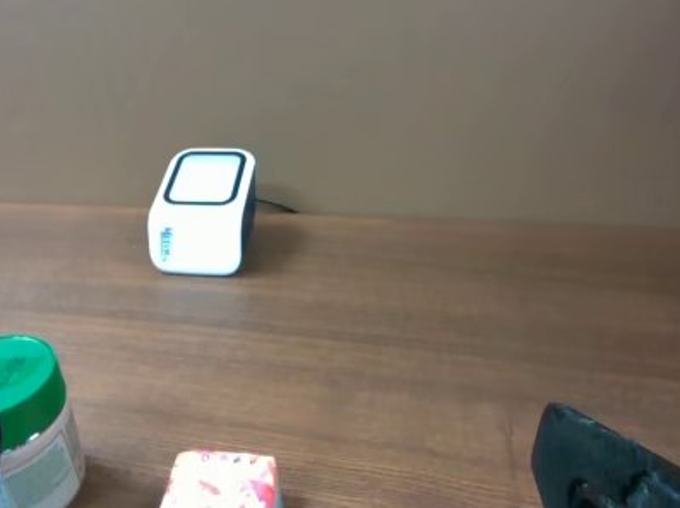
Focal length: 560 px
If you sort the green lid and the white barcode scanner by negative x ascending, which is at index 0, the white barcode scanner or the green lid?
the white barcode scanner

Which way in the image should the white barcode scanner be dragged so it ends up nearer the green lid, right or left?
left

In pixel coordinates with the origin at the top-left and y increasing downward, which has the smaller y value: the white barcode scanner or the green lid?
the white barcode scanner

In standard image coordinates, where y grows downward, which of the green lid or the white barcode scanner has the smaller y value?
the white barcode scanner

Suppose a radar at the camera lens pinged once. Would the echo off the green lid arrive before the echo off the white barcode scanner?
yes

